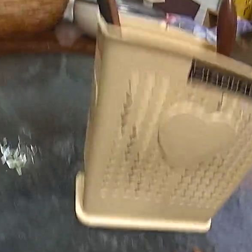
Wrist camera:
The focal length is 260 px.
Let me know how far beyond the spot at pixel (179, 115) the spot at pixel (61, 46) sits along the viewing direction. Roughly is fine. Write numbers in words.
Forty-nine centimetres
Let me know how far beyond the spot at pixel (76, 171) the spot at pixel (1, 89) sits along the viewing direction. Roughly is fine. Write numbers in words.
Thirteen centimetres
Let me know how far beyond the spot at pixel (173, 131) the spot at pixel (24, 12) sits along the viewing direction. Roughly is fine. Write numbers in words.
Forty-five centimetres
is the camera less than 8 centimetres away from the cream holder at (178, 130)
No
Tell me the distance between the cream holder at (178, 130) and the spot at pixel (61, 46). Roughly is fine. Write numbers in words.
Fifty-seven centimetres
